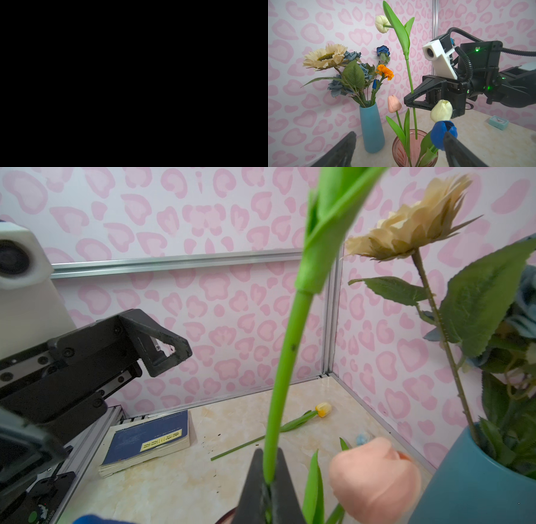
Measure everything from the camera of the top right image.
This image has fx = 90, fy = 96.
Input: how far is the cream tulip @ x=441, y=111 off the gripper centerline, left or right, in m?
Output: Right 0.069 m.
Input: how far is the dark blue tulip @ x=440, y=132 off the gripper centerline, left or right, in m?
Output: Right 0.059 m.
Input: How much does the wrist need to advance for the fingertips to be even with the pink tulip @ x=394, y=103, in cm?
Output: About 12.3 cm.
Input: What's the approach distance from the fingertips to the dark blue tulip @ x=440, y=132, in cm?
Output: About 2.4 cm.
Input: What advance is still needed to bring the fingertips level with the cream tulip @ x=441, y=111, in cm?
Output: About 5.1 cm.
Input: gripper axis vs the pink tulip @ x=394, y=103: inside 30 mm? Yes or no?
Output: No.
